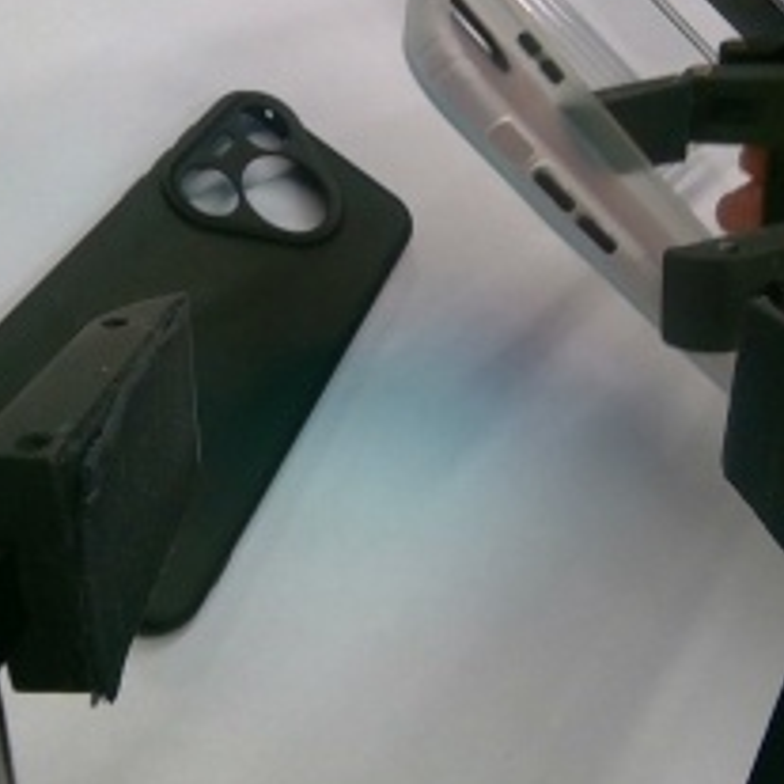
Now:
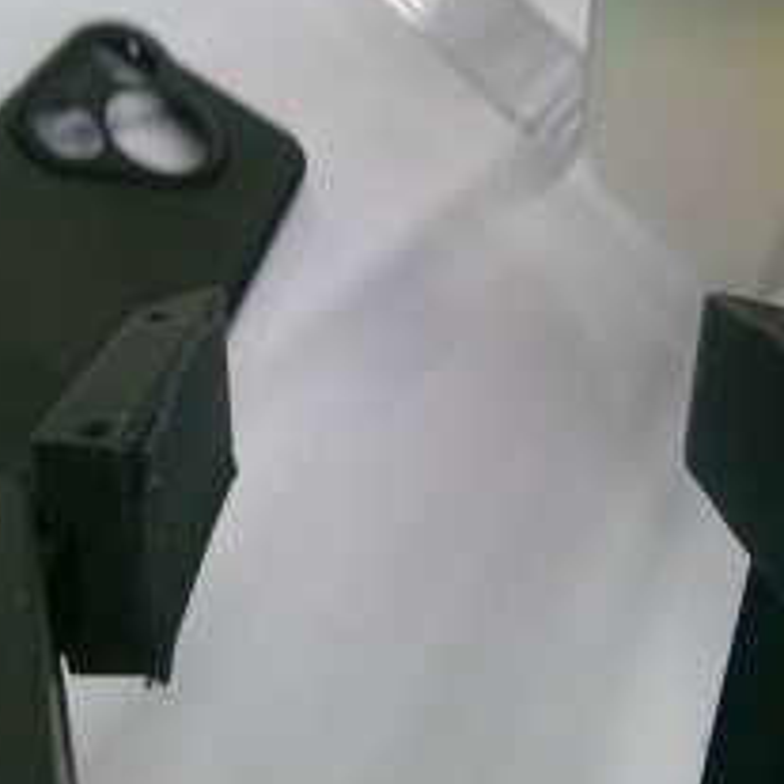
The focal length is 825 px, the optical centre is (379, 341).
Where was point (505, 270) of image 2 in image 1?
[584, 341]
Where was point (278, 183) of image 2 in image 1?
[385, 248]
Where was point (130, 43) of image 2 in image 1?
[267, 111]
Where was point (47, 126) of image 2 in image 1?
[192, 184]
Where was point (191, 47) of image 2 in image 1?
[319, 114]
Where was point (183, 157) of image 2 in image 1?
[306, 218]
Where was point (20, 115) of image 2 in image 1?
[171, 173]
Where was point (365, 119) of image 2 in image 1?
[468, 188]
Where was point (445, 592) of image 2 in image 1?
[495, 636]
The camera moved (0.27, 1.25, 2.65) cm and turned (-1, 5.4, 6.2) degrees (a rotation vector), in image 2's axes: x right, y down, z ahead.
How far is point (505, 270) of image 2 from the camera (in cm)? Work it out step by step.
Match in image 1: (584, 341)
Lens distortion: small
Without the rotation = (584, 341) rotated by (1, -5.4, -6.2) degrees = (501, 309)
Shift in y = 309 - 270 = 39 px
Pixels from centre = 309 - 341 = -32 px
Depth = (focal length * move down - pixels from centre * move ahead) / shift = (825 * 1.25 - (-32) * 2.65) / 39 = (1031.25 - (-84.8)) / 39 = 1116.05 / 39 = 28.6 cm
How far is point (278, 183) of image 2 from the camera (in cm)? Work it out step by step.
Match in image 1: (385, 248)
Lens distortion: small
Without the rotation = (385, 248) rotated by (1, -5.4, -6.2) degrees = (296, 237)
Shift in y = 237 - 183 = 54 px
Pixels from centre = 237 - 341 = -104 px
Depth = (focal length * move down - pixels from centre * move ahead) / shift = (825 * 1.25 - (-104) * 2.65) / 54 = (1031.25 - (-275.6)) / 54 = 1306.85 / 54 = 24.2 cm
